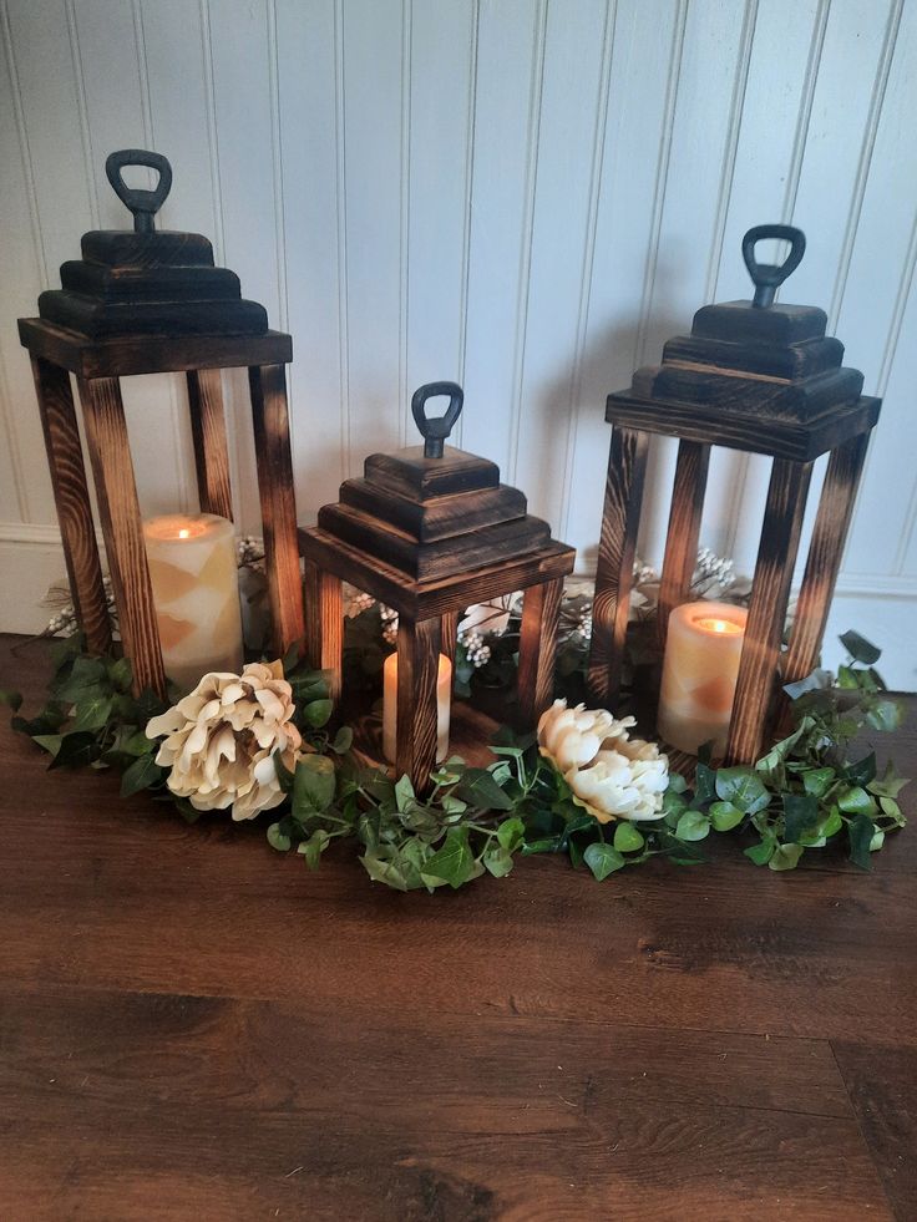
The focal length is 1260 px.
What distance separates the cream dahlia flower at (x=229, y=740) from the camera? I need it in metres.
approx. 0.910 m
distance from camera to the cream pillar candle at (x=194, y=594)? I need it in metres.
approx. 1.028 m
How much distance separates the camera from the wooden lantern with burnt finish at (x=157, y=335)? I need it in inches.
approx. 36.3 in
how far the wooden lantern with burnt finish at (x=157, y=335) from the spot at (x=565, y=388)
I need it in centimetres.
approx. 38.0 cm
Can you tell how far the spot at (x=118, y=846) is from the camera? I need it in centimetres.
approx. 92.5 cm
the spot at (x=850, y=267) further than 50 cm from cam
yes
